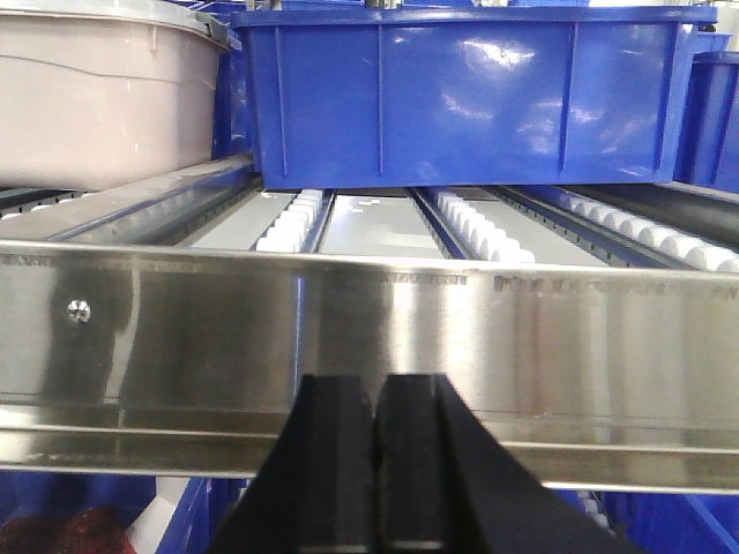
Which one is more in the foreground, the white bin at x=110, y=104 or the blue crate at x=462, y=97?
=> Comparing how far the white bin at x=110, y=104 and the blue crate at x=462, y=97 are from the camera, the nearer is the white bin.
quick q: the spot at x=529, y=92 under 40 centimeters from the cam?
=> No.
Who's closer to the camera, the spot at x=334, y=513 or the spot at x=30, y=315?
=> Between the spot at x=30, y=315 and the spot at x=334, y=513, the nearer to the camera turns out to be the spot at x=334, y=513.
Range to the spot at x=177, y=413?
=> The depth of the spot at x=177, y=413 is 22.2 centimeters.
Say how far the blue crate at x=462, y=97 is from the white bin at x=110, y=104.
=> As the crow flies, the blue crate at x=462, y=97 to the white bin at x=110, y=104 is 32.3 centimeters.
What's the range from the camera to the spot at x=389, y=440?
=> Seen from the camera, the spot at x=389, y=440 lies at a depth of 9.0 centimeters.
